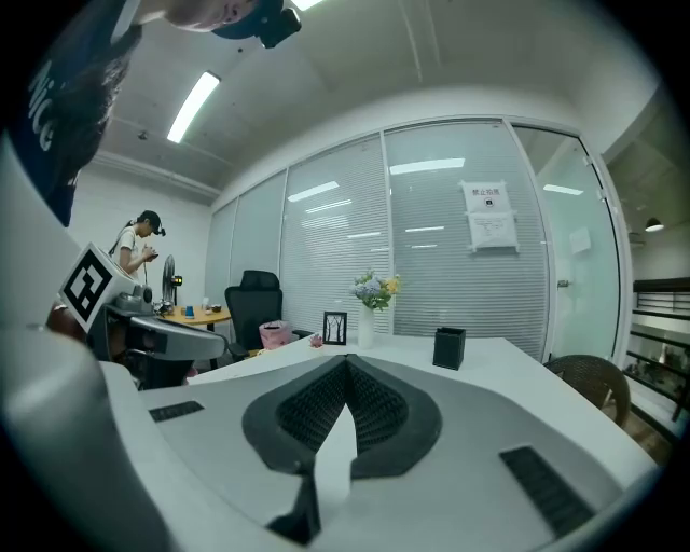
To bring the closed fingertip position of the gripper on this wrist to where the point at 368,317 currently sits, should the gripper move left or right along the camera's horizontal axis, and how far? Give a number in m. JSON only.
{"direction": "right", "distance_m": 0.101}

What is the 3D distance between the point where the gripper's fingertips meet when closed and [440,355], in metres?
0.514

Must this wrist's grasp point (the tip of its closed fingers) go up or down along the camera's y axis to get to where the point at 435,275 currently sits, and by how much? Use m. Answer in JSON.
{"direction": "up", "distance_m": 0.064}

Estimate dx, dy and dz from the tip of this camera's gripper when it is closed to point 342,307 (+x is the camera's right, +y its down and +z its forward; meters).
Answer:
(-0.018, 0.179, 1.117)

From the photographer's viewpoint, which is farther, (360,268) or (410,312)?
(360,268)

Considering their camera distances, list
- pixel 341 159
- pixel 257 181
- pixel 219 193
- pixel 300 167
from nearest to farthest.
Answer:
pixel 341 159, pixel 300 167, pixel 257 181, pixel 219 193

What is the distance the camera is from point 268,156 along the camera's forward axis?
1828 millimetres

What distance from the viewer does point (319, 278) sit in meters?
1.329

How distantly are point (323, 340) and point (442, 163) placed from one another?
139.5 centimetres

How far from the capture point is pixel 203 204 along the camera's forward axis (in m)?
2.397

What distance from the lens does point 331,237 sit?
4.272ft

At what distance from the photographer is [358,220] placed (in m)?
1.206

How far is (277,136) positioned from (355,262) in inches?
88.88

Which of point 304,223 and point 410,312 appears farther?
point 304,223

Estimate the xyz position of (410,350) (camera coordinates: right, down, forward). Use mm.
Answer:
(265, 303, 612)

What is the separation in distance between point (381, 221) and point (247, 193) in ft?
6.581

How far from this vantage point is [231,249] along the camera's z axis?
2019mm

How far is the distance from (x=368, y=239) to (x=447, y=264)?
0.567 metres

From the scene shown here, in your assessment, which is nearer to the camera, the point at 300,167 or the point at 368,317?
the point at 368,317

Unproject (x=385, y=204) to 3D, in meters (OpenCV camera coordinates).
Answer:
(0.291, -0.533, 1.119)

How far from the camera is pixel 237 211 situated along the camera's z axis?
6.674ft

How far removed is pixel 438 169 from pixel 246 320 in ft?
6.001

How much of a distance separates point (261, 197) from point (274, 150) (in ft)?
2.440

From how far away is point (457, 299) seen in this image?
0.892m

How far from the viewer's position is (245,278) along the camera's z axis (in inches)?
44.80

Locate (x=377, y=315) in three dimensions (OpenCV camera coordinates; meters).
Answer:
(0.219, 0.260, 1.085)

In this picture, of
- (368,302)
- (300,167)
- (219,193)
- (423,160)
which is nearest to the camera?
(368,302)
